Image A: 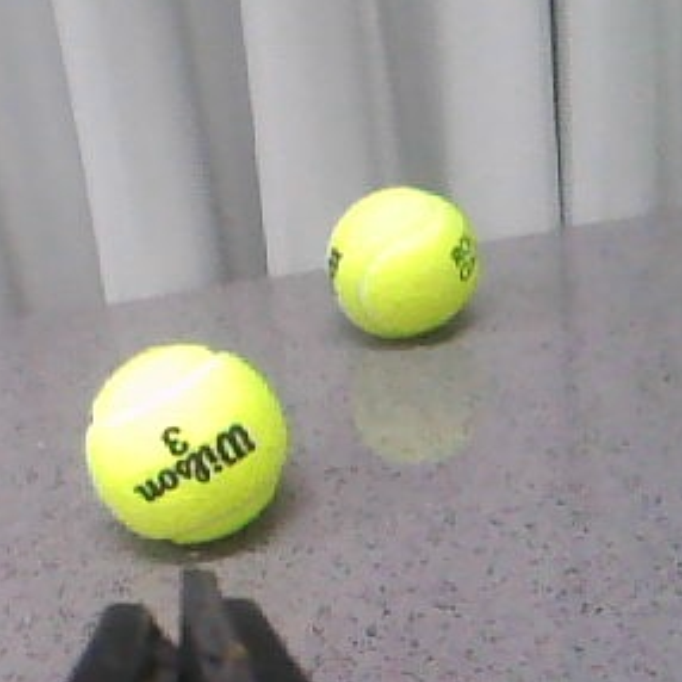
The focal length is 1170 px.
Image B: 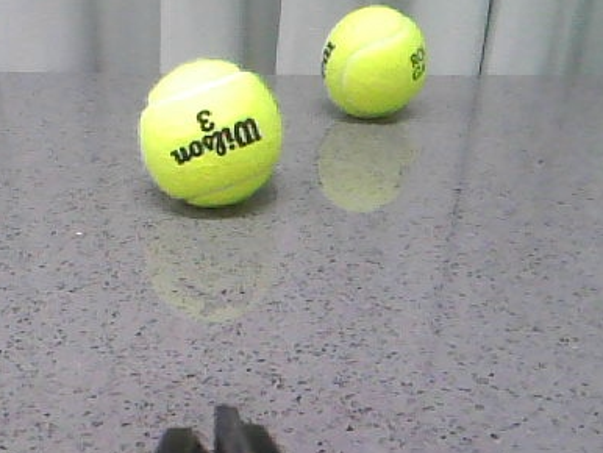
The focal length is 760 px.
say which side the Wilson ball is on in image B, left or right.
Left
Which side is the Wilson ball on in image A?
Left
